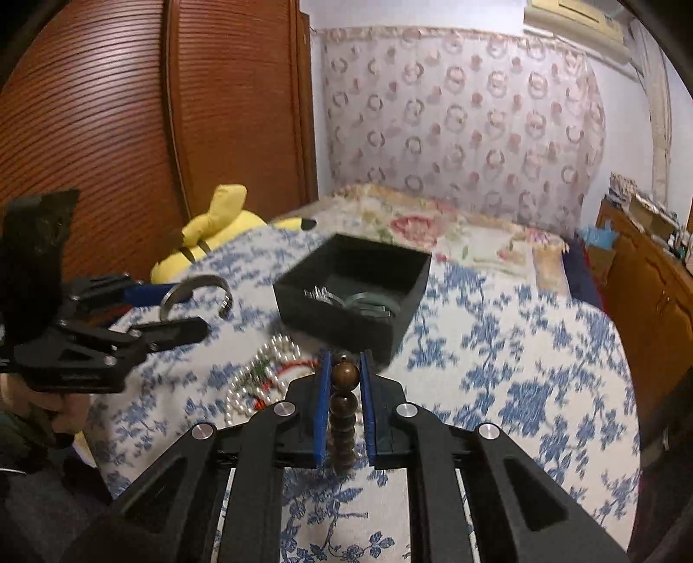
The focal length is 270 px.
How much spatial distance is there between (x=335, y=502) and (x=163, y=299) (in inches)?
7.83

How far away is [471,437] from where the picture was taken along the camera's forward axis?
0.067 metres

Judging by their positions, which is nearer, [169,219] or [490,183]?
[169,219]

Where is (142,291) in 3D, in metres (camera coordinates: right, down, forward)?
(-0.160, -0.001, 0.167)

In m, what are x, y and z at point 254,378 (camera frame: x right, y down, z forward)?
(-0.084, 0.080, 0.229)

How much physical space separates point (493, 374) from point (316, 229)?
92.6cm

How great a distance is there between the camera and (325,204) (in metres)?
1.317

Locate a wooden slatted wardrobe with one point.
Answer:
(130, 130)

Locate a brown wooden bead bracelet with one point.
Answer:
[344, 405]

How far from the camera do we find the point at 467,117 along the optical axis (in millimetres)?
1493

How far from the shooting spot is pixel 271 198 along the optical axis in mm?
1212

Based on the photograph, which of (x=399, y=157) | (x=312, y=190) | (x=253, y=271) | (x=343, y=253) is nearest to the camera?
(x=343, y=253)

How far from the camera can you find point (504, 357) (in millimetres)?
233

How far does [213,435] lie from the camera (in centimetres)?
6.3

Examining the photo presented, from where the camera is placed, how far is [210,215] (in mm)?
645

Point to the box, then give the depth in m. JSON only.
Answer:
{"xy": [355, 290], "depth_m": 0.333}

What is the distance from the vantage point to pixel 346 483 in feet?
0.511

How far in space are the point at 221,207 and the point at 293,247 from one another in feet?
1.237

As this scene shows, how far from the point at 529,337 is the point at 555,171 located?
77.03 inches

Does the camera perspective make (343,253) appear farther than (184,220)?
No
